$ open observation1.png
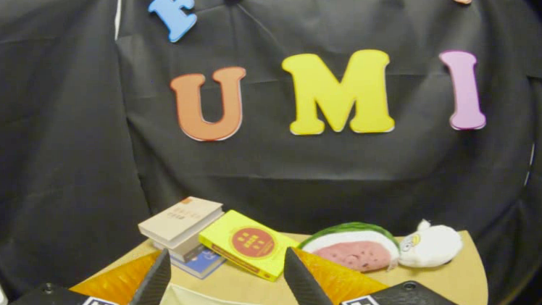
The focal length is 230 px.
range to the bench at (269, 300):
46.7 cm
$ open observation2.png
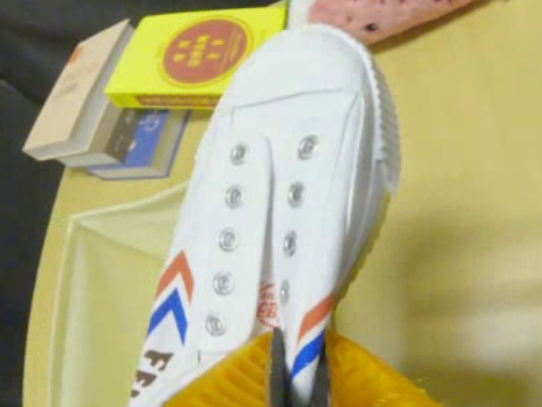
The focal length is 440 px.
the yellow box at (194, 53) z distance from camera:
57.4 cm
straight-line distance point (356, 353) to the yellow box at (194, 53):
54.9 cm
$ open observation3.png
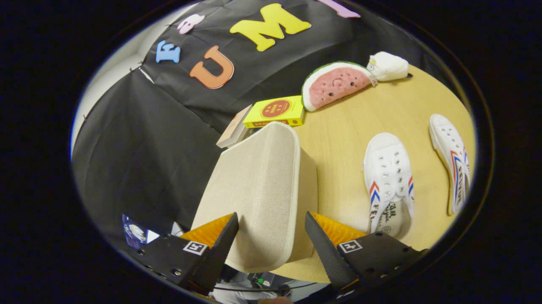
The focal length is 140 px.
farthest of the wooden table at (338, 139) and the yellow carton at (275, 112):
The yellow carton
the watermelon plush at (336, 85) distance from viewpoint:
37.0 cm
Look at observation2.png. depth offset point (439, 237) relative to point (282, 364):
25.6 cm
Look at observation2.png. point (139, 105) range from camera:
60.0 cm
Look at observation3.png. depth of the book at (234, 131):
60.2 cm
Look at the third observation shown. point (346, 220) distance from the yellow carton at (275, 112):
49.3 cm
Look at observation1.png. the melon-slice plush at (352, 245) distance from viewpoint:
52.3 cm
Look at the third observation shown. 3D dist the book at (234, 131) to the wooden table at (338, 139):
44.7 cm
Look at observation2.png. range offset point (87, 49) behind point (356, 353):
58.8 cm
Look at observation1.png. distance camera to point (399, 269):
50.7 cm
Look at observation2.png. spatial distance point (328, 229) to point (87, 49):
76.2 cm
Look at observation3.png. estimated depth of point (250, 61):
58.2 cm
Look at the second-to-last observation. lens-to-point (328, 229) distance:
13.4 cm
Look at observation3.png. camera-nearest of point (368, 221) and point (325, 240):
Point (325, 240)
